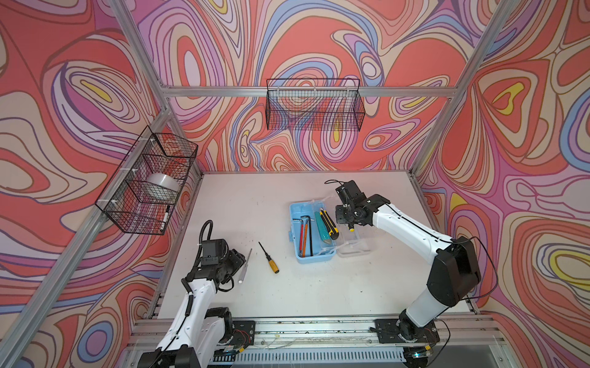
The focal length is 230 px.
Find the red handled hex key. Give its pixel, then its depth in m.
(301, 230), 1.009 m
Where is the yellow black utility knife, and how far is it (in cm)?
(333, 231), 90.0 cm
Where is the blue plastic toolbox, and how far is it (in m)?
(313, 235), 0.995 m
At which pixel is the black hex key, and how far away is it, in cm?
(311, 236), 97.6 cm
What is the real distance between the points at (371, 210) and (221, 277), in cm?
45.1
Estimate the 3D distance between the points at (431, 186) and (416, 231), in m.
0.746
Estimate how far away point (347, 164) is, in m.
1.257
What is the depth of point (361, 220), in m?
0.687
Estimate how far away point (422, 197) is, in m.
1.196
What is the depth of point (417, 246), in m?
0.510
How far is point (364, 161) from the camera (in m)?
1.236
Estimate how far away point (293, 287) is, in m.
0.852
